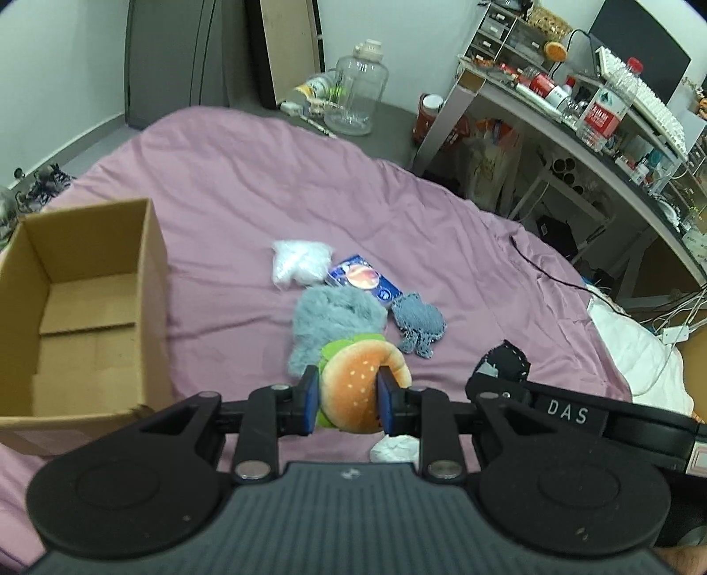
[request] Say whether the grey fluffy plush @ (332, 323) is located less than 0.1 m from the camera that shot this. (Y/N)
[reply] N.
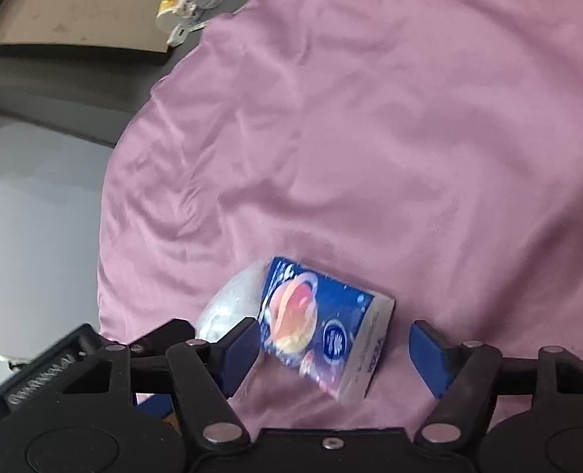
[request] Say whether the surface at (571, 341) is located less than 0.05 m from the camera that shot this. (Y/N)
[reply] N.
